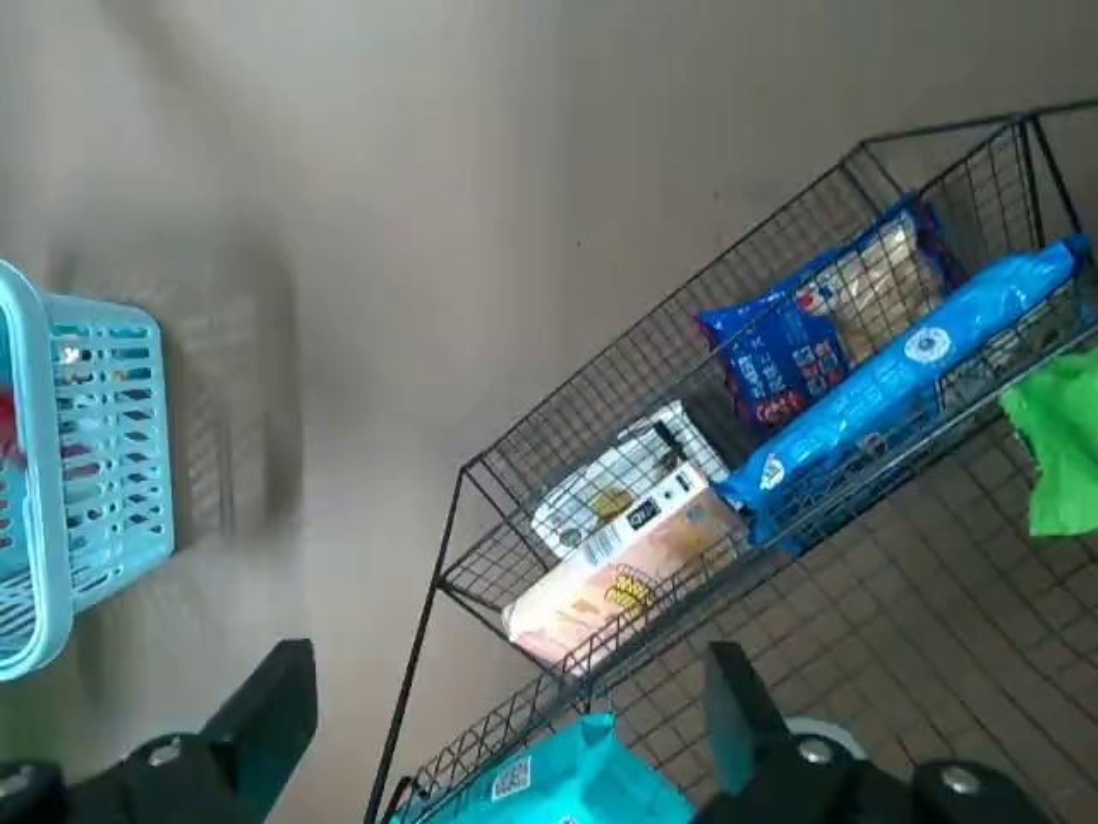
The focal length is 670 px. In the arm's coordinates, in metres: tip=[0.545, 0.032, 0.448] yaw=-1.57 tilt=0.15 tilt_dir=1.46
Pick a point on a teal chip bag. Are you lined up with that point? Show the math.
Teal chip bag: pixel (573, 776)
Spot straight below the gripper: (616, 427)
Gap right in the picture ≈ 0.006 m (measured in the arm's xy plane; from this camera angle, the point appears left of the landing spot)
Gap up in the picture ≈ -0.074 m
Picture right, in the arm's axes = (cos(yaw), sin(yaw)) = (cos(-1.57), sin(-1.57)) = (0.001, -1.000)
Picture up, in the arm's axes = (-sin(yaw), cos(yaw)) = (1.000, 0.001)
Move = gap right * picture right + gap up * picture up = 0.006 * (0.001, -1.000) + (-0.074) * (1.000, 0.001) = (-0.074, -0.006) m
Goal = tip + move = (0.545, 0.032) + (-0.074, -0.006) = (0.471, 0.026) m
Distance to move = sqrt((-0.074)^2 + (-0.006)^2) = 0.074 m
Lined up (within 0.02 m)? 0.074 >= 0.02, so no
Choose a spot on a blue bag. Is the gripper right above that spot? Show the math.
Blue bag: pixel (886, 402)
Spot straight below the gripper: (616, 427)
Gap right in the picture ≈ 0.158 m
Gap up in the picture ≈ 0.040 m
Picture right, in the arm's axes = (cos(yaw), sin(yaw)) = (cos(-1.57), sin(-1.57)) = (0.001, -1.000)
Picture up, in the arm's axes = (-sin(yaw), cos(yaw)) = (1.000, 0.001)
Move = gap right * picture right + gap up * picture up = 0.158 * (0.001, -1.000) + 0.040 * (1.000, 0.001) = (0.040, -0.158) m
Goal = tip + move = (0.545, 0.032) + (0.040, -0.158) = (0.585, -0.126) m
Distance to move = sqrt(0.040^2 + (-0.158)^2) = 0.163 m
Lined up (within 0.02 m)? 0.163 >= 0.02, so no
